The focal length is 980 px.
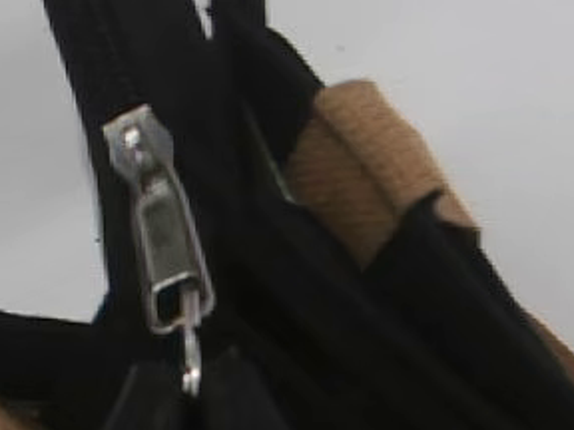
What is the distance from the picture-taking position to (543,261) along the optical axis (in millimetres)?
377

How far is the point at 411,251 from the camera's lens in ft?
0.55

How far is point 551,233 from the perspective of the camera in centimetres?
38.3

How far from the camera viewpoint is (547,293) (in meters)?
0.37

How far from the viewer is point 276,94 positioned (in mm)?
180

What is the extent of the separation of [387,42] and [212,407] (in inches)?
13.59

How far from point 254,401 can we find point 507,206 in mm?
299

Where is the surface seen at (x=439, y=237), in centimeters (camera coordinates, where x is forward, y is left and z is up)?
(16.6, -2.5, -0.4)

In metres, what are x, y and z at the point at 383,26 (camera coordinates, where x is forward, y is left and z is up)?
(0.436, -0.042, 0.082)

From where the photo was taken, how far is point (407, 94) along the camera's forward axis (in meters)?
0.42

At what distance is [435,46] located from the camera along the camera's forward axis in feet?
1.42

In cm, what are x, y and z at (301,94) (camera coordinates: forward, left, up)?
(17.9, -0.3, 2.2)

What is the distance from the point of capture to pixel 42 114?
0.39m

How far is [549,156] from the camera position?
0.41 metres

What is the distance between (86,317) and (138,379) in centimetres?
24.1
